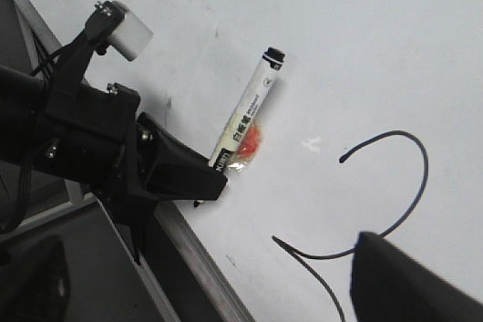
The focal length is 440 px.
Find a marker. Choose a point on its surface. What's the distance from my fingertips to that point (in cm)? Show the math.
Where the fingertips would meet: pixel (217, 265), depth ~ 11.7 cm
Marker: pixel (261, 83), depth ~ 31.9 cm
Ahead = object depth - fingertip depth = 31.9 - 11.7 = 20.2 cm
Right of the fingertips ~ 3.2 cm
Down from the fingertips ~ -7.6 cm
Distance = sqrt(ahead**2 + right**2 + down**2) = sqrt(20.2**2 + 3.2**2 + (-7.6)**2) = 21.8 cm
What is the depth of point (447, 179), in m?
0.256
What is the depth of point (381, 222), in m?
0.274
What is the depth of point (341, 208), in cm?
29.1
